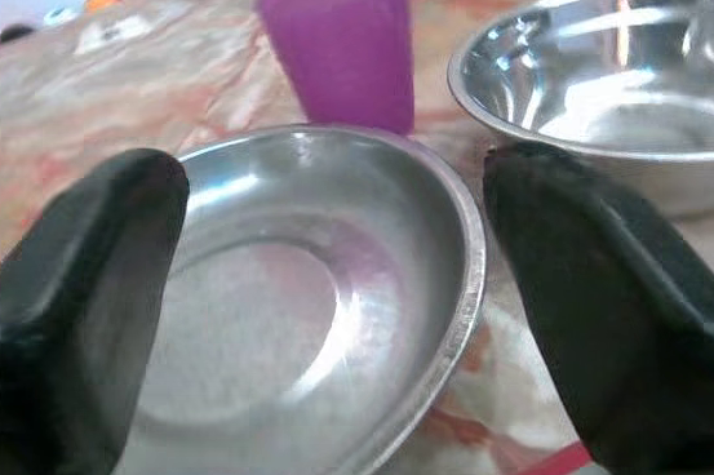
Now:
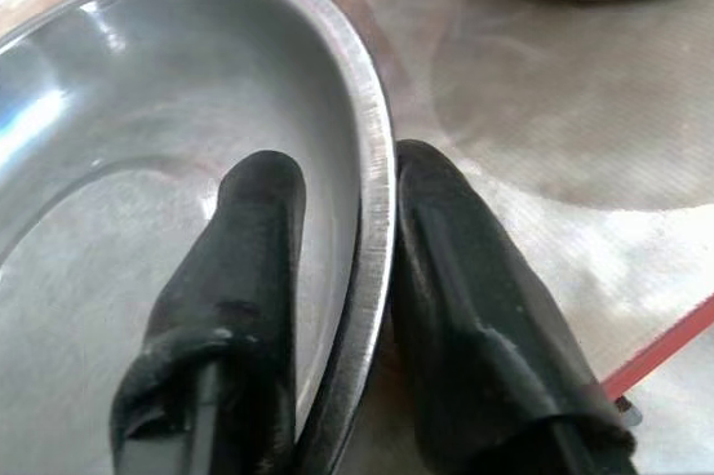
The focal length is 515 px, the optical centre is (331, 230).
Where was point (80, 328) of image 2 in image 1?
[223, 347]
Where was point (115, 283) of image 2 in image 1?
[254, 321]
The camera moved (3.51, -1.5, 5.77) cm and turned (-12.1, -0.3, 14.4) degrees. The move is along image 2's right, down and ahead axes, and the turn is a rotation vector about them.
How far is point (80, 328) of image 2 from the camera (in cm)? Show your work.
Same point in image 1: (223, 347)
Lens distortion: small
With the camera's turn undone = (223, 347) rotated by (12.1, 0.3, -14.4) degrees = (247, 259)
Parallax in x = 247 − 80 = 167 px
Pixels from centre = 247 − 331 = -84 px
Depth = (focal length × move right − pixels from centre × move ahead) / parallax = (515 × 3.51 − (-84) × 5.77) / 167 = (1807.65 − (-484.68)) / 167 = 2292.33 / 167 = 13.7 cm
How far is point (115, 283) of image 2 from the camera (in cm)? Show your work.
Same point in image 1: (254, 321)
Lens distortion: small
With the camera's turn undone = (254, 321) rotated by (12.1, 0.3, -14.4) degrees = (269, 228)
Parallax in x = 269 − 115 = 154 px
Pixels from centre = 269 − 331 = -62 px
Depth = (focal length × move right − pixels from centre × move ahead) / parallax = (515 × 3.51 − (-62) × 5.77) / 154 = (1807.65 − (-357.74)) / 154 = 2165.39 / 154 = 14.1 cm
